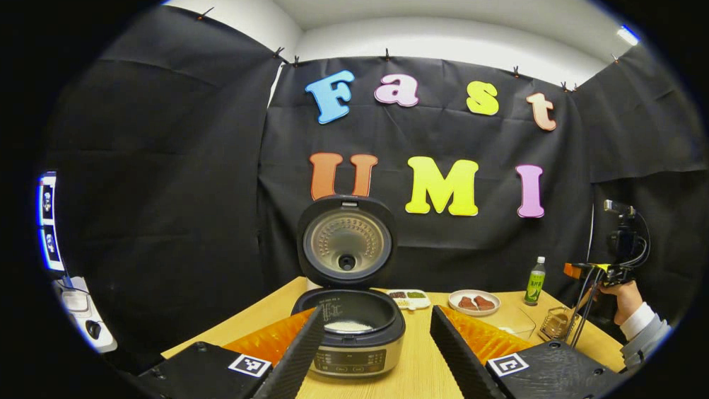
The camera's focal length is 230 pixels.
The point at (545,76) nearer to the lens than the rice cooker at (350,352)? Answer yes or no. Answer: no
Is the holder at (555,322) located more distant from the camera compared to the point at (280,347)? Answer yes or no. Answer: yes
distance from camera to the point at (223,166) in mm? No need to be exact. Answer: about 861 millimetres
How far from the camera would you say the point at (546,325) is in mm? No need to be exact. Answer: about 331 millimetres
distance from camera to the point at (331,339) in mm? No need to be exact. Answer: about 294 millimetres
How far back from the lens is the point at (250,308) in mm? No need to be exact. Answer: about 576 millimetres
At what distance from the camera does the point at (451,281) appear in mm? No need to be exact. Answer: about 916 millimetres
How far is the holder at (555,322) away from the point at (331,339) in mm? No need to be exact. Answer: about 550 millimetres
